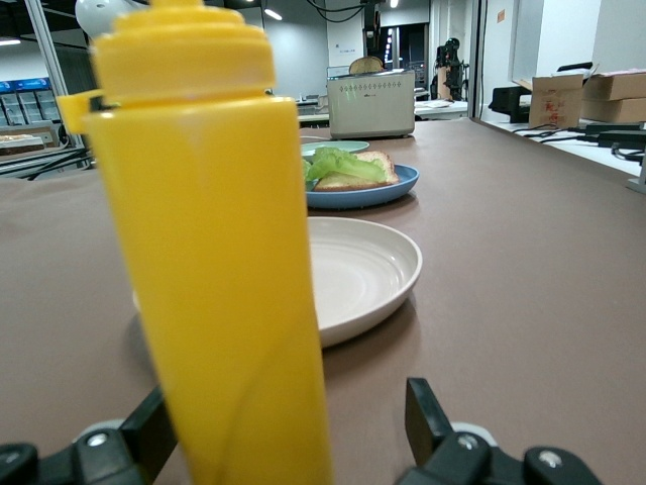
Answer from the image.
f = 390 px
(1) To drag the yellow squeeze bottle @ <198, 152> toward the middle of the image, which side of it do you hold, right or left?
Solution: right
(2) Does a leftward nudge carry the yellow squeeze bottle @ <198, 152> toward the centre or away from the centre of the image?
Solution: away from the centre
